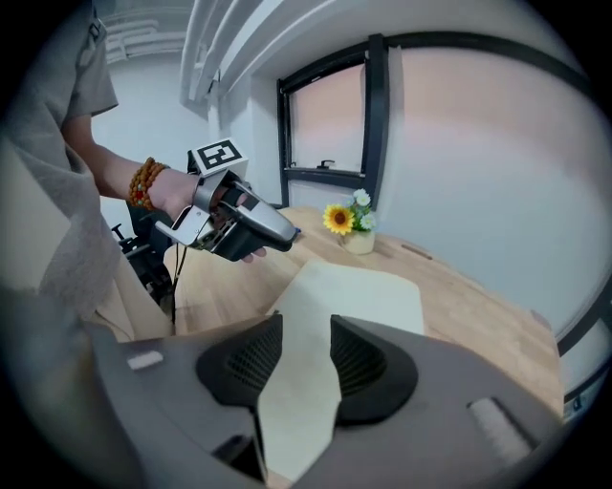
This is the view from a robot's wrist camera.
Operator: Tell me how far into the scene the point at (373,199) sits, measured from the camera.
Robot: 78.6 centimetres.
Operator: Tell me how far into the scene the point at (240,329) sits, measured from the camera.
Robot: 7.9 centimetres.
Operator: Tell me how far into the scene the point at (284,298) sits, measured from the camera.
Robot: 30.3 centimetres.
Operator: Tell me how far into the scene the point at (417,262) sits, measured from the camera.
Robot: 40.3 centimetres.
